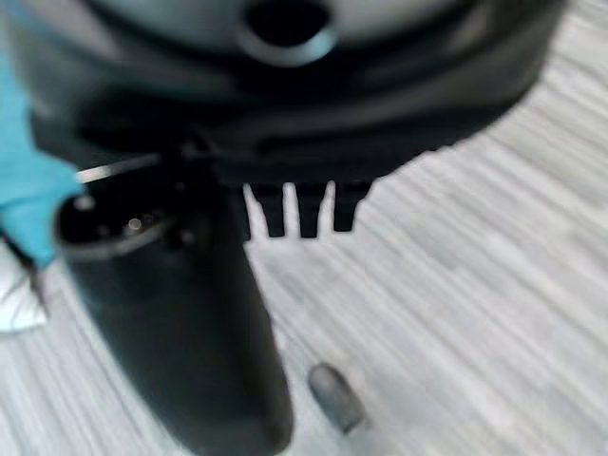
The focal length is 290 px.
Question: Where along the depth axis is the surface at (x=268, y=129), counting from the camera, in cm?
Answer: 5.3 centimetres

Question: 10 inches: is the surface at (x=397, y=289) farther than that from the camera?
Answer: yes

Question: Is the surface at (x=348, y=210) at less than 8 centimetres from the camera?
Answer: no

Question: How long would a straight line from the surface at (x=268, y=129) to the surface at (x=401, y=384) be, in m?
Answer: 0.616 metres

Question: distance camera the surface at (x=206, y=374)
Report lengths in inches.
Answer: 3.4 inches

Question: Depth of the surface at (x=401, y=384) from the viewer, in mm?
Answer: 553 millimetres

